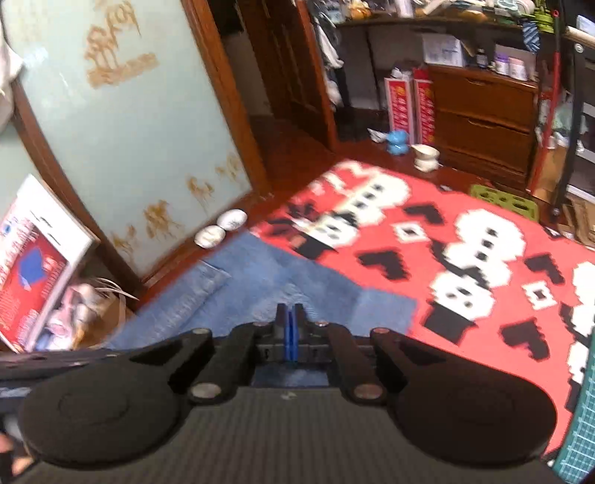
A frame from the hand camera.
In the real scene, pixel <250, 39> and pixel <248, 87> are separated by nineteen inches, point to point.
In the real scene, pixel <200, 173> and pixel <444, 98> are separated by forty-four inches, point to point.
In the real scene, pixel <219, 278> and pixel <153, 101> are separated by thirty-eight inches, point to point.
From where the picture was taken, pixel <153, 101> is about thirty-three inches away.
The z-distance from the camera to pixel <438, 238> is eight inches.
